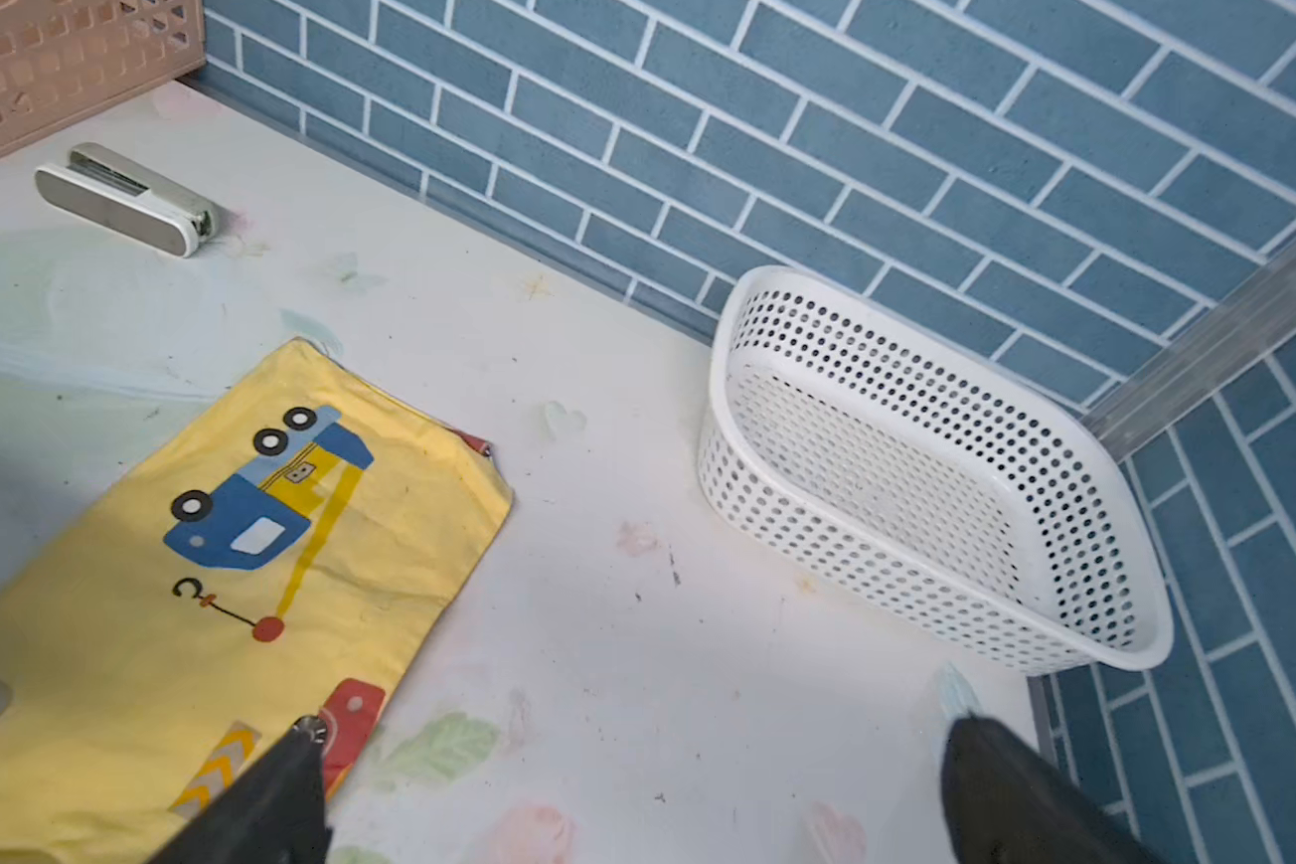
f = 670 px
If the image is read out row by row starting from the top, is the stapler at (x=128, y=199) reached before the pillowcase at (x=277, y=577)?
Yes.

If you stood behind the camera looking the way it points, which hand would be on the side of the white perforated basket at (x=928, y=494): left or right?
Right.

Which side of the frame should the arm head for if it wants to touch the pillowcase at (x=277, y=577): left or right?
Left.

